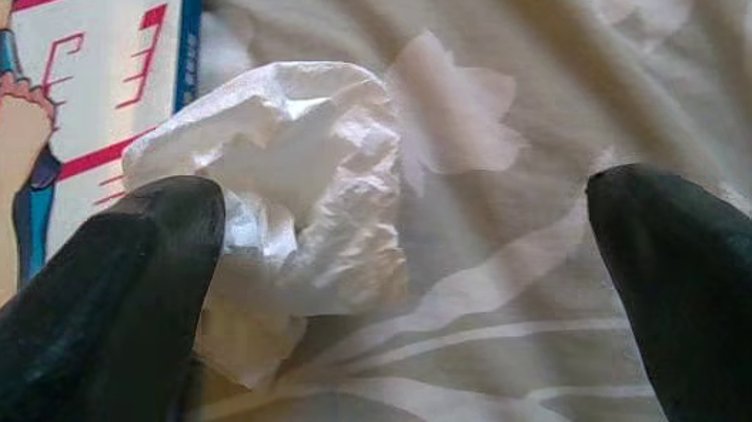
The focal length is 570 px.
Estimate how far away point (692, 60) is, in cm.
15.7
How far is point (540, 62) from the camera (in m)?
0.15
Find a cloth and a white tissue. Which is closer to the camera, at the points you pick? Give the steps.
Cloth: at (572, 4), depth ≈ 15.9 cm
White tissue: at (296, 139), depth ≈ 10.8 cm
Compare the depths: 10.8 < 15.9
Answer: white tissue
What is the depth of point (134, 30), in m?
0.14
